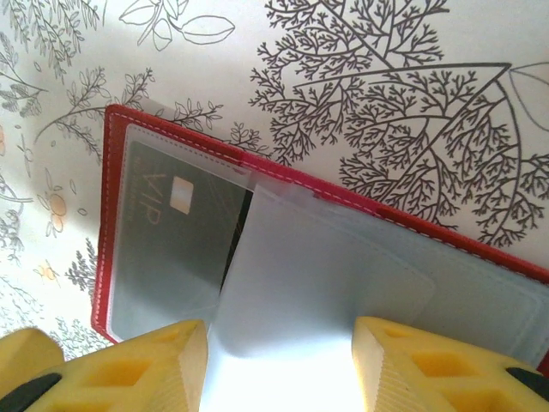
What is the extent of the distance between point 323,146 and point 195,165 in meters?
0.041

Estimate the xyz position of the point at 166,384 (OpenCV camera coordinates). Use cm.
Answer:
(-2.1, 3.3, 6.2)

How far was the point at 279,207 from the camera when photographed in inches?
3.75

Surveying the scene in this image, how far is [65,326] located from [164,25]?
166 millimetres

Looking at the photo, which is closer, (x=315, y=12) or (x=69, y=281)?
(x=315, y=12)

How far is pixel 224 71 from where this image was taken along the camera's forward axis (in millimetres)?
103

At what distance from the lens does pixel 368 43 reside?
0.082 metres

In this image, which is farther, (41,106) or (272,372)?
(41,106)

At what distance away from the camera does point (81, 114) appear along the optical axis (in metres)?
0.140

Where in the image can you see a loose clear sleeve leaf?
[317,283]

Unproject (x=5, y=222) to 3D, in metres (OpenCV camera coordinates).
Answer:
(-0.157, 0.010, 0.192)

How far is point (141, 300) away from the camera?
13.5 cm

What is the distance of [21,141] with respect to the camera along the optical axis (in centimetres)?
16.6

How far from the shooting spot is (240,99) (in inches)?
4.02

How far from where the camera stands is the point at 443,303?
0.083 m

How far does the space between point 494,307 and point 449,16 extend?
6.7 centimetres

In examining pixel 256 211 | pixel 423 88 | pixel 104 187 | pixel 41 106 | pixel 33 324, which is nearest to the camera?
pixel 423 88

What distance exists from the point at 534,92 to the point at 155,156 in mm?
104
